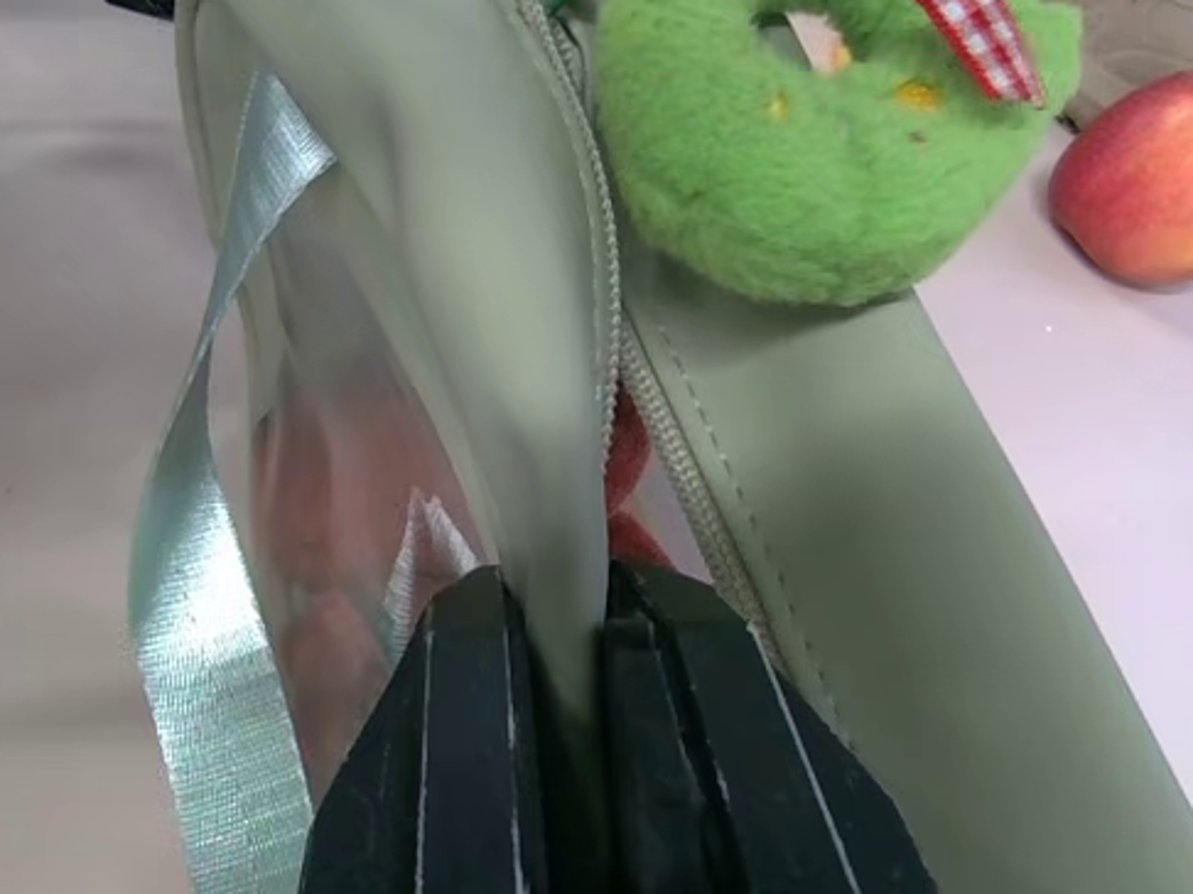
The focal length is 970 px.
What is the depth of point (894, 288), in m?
0.107
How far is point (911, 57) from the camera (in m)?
0.107
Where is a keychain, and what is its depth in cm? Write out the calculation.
Position in the image: (791, 138)
Endpoints: (597, 110), (1046, 110)
Span in pixels = 1046 - 597 = 449 px
True span ~ 5.0 cm
Distance = focal length * true span / span in pixels = 970 * 5.0 / 449 = 10.8 cm
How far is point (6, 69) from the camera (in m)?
0.325
